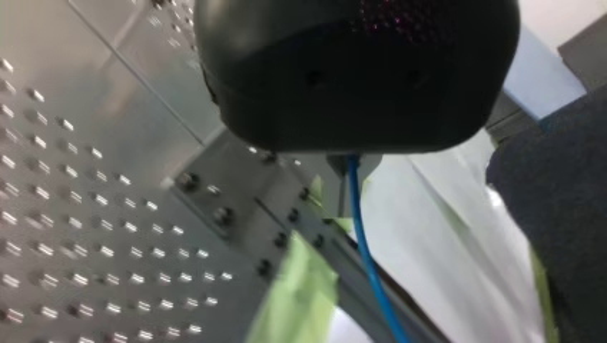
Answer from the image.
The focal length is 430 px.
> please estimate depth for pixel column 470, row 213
64.8 cm.
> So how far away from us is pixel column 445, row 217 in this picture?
That's 56.2 cm.
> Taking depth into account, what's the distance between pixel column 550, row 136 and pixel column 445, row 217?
36.4 cm
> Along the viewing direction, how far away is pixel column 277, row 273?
Pixel column 277, row 273 sits about 29.7 cm away.
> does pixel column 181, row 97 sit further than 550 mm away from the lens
no
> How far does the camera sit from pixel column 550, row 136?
Estimated at 78.5 cm.
